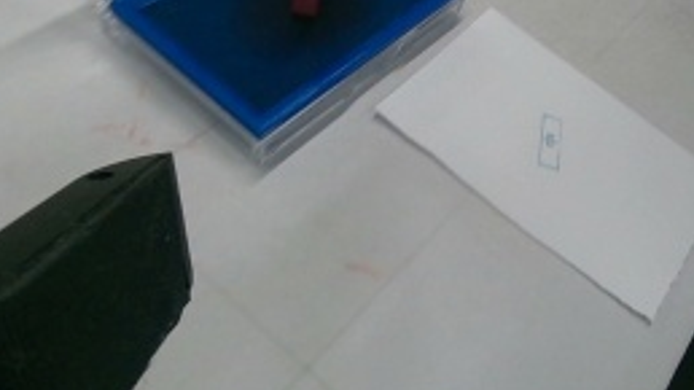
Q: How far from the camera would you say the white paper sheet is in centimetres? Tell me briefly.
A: Somewhere near 26.4 cm.
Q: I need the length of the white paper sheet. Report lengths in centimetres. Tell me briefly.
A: Looks like 14.4 cm.
